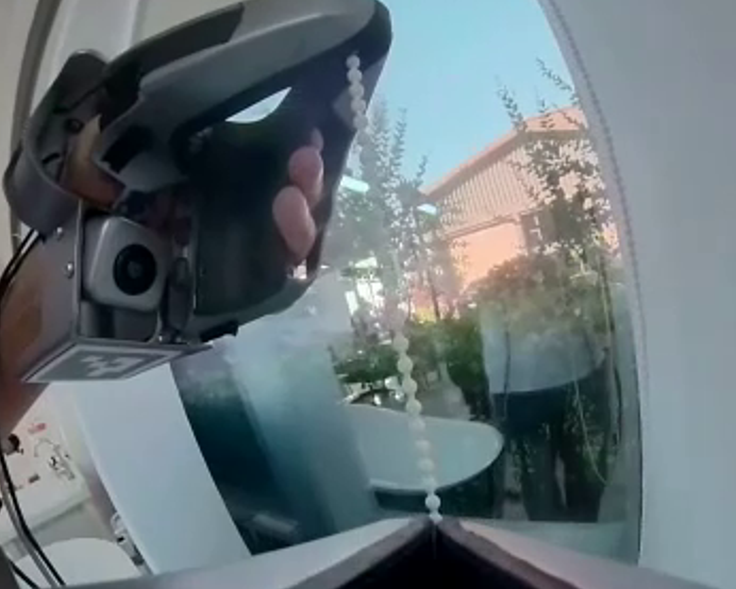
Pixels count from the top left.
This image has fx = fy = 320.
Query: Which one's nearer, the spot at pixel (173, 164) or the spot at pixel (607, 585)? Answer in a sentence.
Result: Looking at the spot at pixel (173, 164) and the spot at pixel (607, 585), the camera sits closer to the spot at pixel (607, 585).
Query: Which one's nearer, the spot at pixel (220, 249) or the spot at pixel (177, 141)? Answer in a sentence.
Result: Looking at the spot at pixel (220, 249) and the spot at pixel (177, 141), the camera sits closer to the spot at pixel (177, 141).
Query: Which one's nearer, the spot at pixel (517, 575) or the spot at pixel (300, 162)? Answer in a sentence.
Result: Looking at the spot at pixel (517, 575) and the spot at pixel (300, 162), the camera sits closer to the spot at pixel (517, 575).
